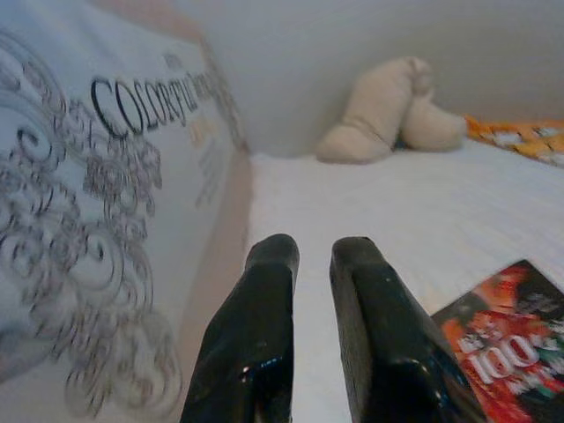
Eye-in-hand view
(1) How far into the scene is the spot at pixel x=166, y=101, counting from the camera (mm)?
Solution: 515mm
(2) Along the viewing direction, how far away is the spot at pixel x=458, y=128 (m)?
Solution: 1.103m
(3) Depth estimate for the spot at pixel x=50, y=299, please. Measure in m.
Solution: 0.195m
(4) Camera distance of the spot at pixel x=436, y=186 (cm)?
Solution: 87.2cm
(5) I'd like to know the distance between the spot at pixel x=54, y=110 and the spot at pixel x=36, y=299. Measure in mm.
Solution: 140mm
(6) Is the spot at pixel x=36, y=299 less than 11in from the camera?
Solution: yes
